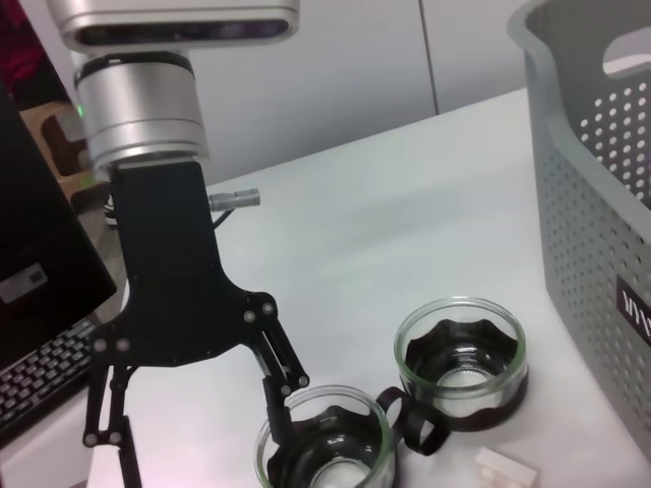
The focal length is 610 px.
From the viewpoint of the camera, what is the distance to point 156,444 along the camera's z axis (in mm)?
412

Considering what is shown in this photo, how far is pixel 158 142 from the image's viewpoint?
251 mm

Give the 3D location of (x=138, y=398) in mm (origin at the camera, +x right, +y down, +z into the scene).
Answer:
(-140, 109, 450)

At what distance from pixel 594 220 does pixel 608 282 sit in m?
0.031

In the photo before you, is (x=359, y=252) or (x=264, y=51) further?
(x=264, y=51)

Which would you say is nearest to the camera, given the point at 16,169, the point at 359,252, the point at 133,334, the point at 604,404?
the point at 133,334

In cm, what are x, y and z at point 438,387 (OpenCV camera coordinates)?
(5.9, 7.7, 34.2)

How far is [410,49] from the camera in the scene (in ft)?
2.238

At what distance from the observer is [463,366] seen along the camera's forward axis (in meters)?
0.394

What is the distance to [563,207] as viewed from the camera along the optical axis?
32.9 centimetres

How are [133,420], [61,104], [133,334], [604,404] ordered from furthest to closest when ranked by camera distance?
[61,104] > [133,420] > [604,404] > [133,334]

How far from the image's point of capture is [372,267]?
49.9 centimetres

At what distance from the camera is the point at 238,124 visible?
0.705 m

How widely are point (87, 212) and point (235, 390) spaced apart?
1.989 metres

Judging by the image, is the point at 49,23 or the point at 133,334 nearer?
the point at 133,334

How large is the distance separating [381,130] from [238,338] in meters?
0.502

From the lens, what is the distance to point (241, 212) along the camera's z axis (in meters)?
0.621

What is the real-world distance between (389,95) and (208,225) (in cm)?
49.0

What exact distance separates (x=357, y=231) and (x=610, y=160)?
0.214 metres

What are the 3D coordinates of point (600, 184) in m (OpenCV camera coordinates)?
(0.113, -0.027, 0.262)

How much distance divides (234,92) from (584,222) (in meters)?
0.471

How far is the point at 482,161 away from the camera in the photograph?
0.584 metres

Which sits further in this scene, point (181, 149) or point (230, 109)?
point (230, 109)
